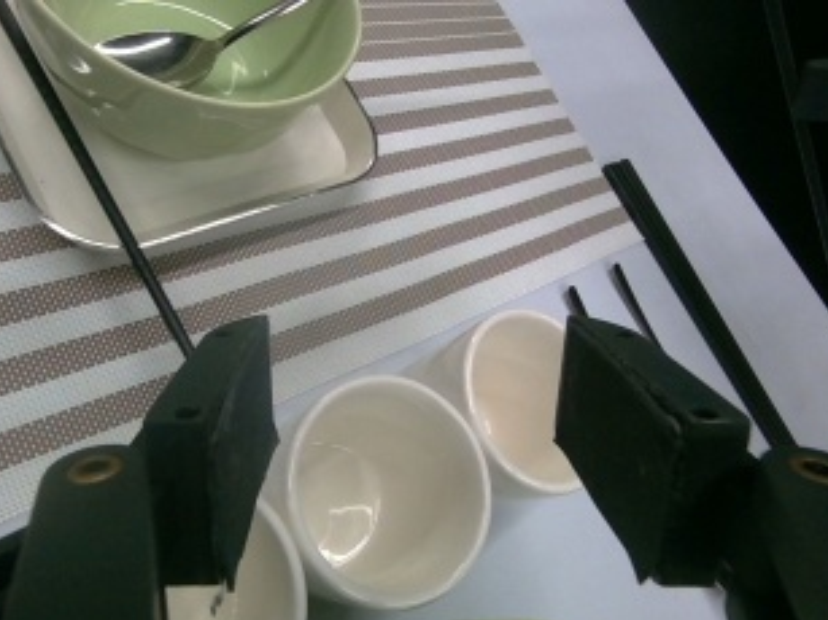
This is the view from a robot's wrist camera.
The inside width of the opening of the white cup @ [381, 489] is 5.7 centimetres.
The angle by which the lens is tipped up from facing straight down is 39°.
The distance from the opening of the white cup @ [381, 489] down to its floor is 6.2 centimetres.
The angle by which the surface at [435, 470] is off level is 89°.
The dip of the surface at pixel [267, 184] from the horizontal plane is 1°.
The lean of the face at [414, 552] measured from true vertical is 2°.
